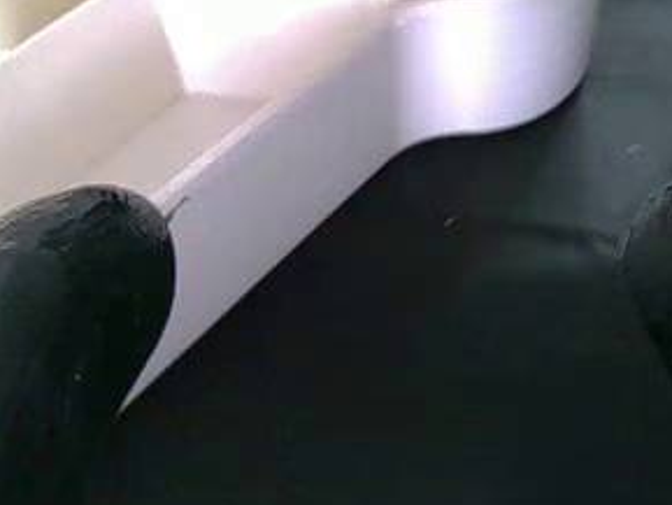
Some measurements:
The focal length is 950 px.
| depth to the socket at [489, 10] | 0.16 metres |
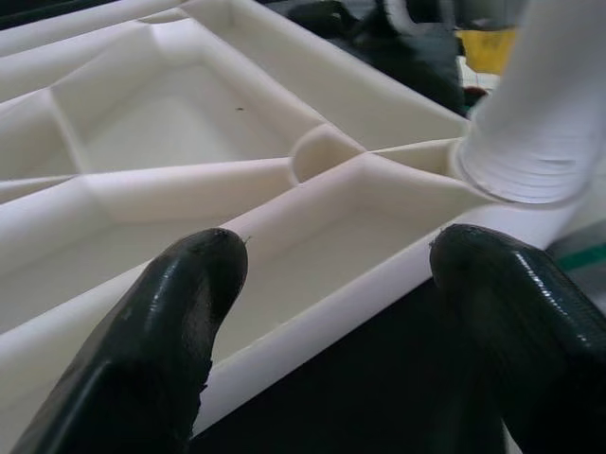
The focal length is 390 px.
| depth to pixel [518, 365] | 0.07 metres |
